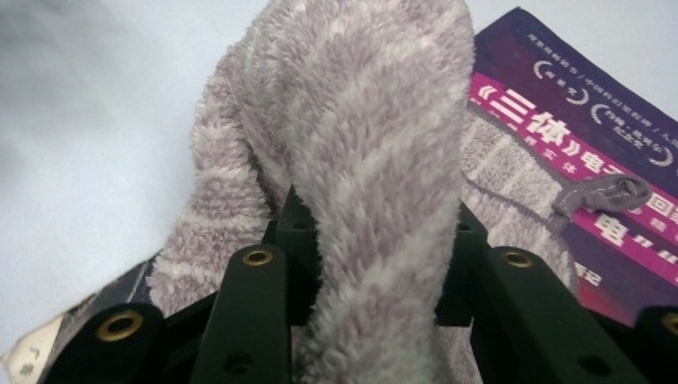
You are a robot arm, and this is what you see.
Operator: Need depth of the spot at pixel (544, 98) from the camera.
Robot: 16.3 centimeters
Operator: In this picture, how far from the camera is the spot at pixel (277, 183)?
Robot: 8.3 centimeters
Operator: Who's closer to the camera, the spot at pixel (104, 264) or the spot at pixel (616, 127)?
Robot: the spot at pixel (104, 264)
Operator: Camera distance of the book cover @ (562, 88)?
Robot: 16.8 centimeters
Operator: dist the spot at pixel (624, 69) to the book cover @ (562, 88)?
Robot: 6.6 centimeters
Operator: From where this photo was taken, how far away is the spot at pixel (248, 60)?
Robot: 8.5 centimeters
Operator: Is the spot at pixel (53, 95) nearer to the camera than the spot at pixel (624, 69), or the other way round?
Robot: the spot at pixel (53, 95)
